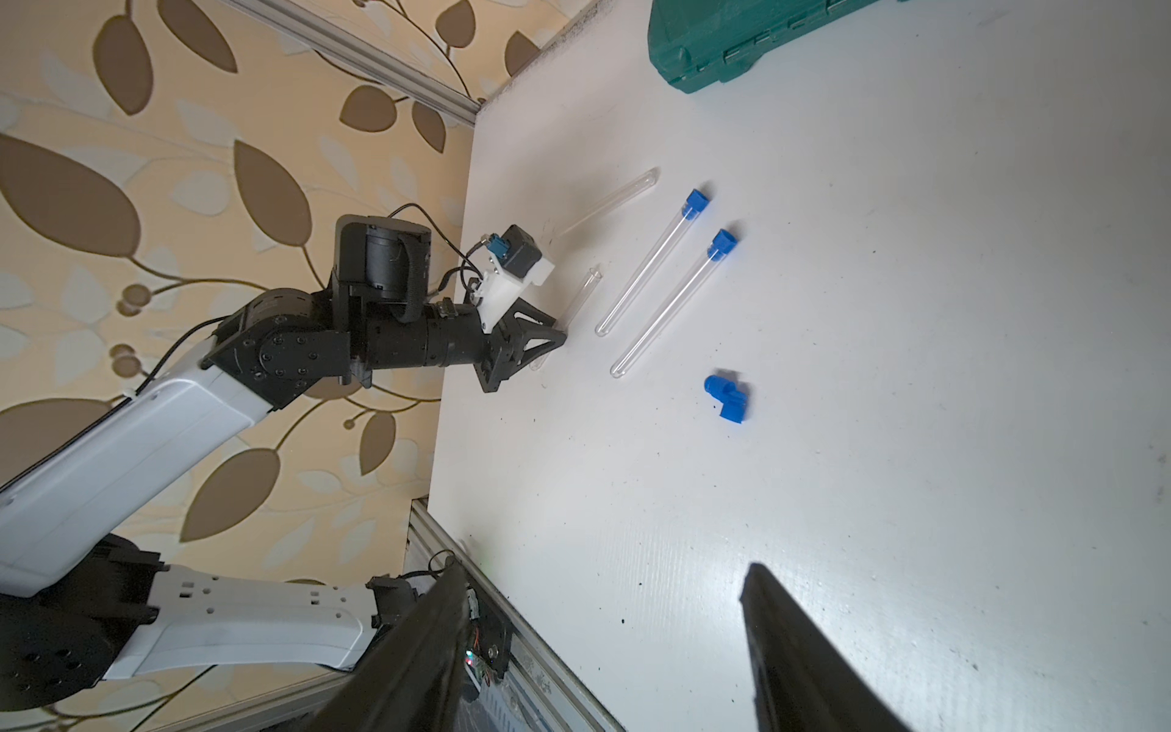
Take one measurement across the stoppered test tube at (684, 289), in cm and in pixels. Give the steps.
Actual size ≈ 16.1 cm
Edge pixels: (613, 376), (731, 234)
Size in pixels = √((731 − 613)² + (376 − 234)²) = 185 px
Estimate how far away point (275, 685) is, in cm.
67.1
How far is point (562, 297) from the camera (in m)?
0.485
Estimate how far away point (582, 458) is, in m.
0.429
